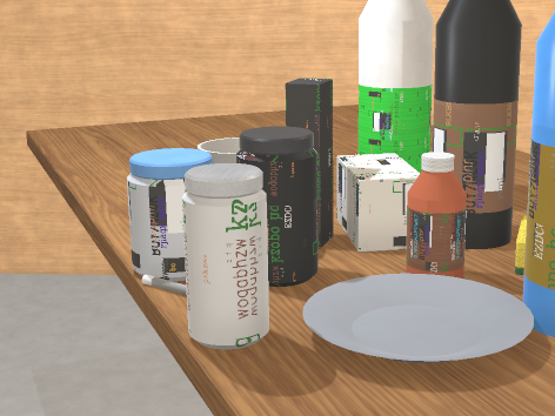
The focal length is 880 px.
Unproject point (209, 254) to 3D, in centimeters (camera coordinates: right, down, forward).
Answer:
(-5.1, 3.5, 67.1)

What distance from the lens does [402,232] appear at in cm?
92.4

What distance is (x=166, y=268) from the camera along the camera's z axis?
840 millimetres

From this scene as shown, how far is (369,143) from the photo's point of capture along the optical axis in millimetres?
1043

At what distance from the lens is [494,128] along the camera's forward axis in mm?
892

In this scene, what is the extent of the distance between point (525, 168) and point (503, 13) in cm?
46.0

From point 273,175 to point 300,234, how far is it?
6.3 cm

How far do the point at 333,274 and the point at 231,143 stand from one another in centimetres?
19.4

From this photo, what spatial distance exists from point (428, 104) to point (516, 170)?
11.84 inches

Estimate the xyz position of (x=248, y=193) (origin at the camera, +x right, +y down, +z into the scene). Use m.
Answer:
(-0.022, -0.011, 0.667)

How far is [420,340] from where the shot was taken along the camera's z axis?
695 millimetres

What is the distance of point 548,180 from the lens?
68.0 cm

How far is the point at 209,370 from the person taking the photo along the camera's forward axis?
0.660 metres

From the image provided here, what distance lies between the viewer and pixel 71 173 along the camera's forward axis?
51.64 inches

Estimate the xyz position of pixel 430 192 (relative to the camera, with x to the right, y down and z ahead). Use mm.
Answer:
(141, -15, 801)

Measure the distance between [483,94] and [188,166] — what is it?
308mm

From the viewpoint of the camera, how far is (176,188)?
2.692ft
